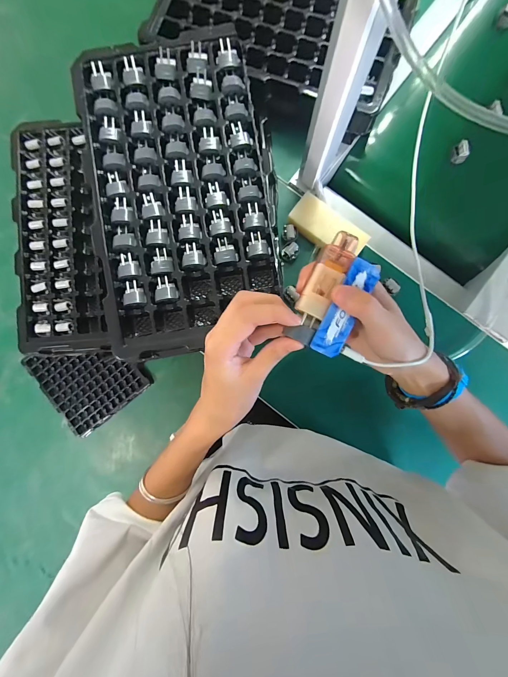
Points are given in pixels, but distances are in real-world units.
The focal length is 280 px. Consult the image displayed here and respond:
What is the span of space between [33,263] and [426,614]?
587 millimetres

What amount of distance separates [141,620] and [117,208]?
14.39 inches

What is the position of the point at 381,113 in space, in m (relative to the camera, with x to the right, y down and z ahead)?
(0.212, -0.376, 0.466)

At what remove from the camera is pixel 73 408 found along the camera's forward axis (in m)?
1.163

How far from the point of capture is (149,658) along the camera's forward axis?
158 millimetres

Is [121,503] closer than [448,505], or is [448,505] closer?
[448,505]

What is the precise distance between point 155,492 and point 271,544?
14.9cm

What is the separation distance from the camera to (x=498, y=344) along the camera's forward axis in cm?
43.0

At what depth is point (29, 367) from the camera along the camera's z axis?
116.0cm

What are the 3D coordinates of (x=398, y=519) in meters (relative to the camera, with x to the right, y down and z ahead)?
(0.136, 0.171, 0.264)

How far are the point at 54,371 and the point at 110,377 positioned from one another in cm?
24.1

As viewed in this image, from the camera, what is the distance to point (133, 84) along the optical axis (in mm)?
326

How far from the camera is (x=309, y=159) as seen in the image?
39.1 centimetres

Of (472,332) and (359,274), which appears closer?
(359,274)

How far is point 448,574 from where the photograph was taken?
0.687 ft

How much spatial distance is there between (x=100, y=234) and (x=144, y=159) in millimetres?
101

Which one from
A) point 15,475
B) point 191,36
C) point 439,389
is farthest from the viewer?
point 15,475

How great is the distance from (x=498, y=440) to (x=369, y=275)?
0.262 meters

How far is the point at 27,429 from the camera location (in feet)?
3.792

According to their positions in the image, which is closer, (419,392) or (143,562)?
(143,562)

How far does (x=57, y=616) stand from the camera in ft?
0.614

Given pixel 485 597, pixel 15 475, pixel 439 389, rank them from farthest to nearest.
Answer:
pixel 15 475 → pixel 439 389 → pixel 485 597

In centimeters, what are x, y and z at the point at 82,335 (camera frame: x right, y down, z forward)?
(-26.6, -0.5, 43.2)
